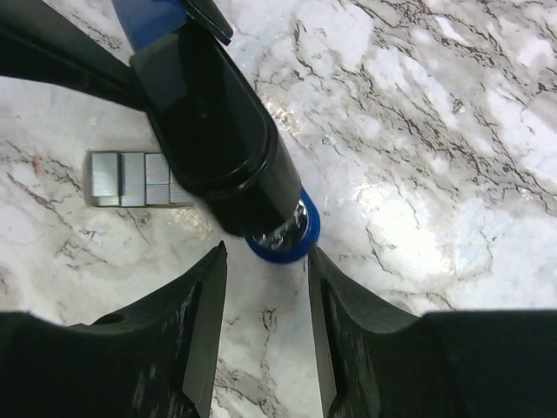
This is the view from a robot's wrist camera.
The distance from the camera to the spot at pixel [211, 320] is 4.6 inches.
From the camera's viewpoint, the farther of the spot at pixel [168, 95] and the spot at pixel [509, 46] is the spot at pixel [509, 46].
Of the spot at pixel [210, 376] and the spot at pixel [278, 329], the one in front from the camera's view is the spot at pixel [210, 376].
